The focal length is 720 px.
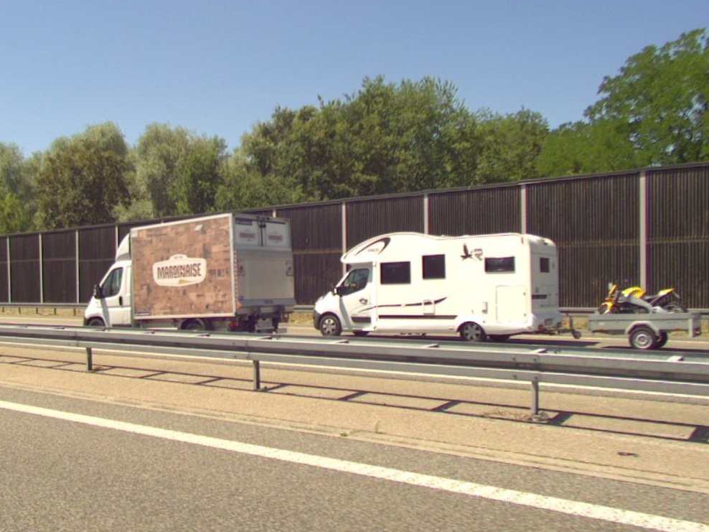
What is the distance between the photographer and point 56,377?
38.4 ft

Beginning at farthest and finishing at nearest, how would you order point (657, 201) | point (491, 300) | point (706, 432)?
point (657, 201) → point (491, 300) → point (706, 432)

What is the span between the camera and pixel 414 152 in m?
48.0

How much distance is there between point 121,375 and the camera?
12229 millimetres

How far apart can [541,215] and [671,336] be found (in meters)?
11.4

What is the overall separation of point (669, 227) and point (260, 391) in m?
20.1

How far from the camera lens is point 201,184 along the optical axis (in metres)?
40.0

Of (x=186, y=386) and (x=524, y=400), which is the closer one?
(x=524, y=400)

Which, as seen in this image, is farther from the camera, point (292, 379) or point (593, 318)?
point (593, 318)

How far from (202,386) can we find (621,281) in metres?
10.5

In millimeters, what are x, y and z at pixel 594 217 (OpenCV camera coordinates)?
(8371, -1634, 27594)

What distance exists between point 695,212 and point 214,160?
24309mm

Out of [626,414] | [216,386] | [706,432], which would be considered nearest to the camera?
[706,432]

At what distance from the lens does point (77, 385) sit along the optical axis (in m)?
10.9

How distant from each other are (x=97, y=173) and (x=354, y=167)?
1679 cm

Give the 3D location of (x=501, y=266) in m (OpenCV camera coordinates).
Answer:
(3.53, 0.00, 18.71)

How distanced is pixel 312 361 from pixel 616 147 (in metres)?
28.6

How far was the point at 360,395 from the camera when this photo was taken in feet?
32.6

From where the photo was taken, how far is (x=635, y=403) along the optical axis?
9401 millimetres

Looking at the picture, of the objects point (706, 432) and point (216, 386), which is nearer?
point (706, 432)

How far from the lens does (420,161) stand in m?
48.7

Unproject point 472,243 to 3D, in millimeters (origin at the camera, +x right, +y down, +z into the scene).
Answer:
(2900, -545, 19079)

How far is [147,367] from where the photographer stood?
13159mm
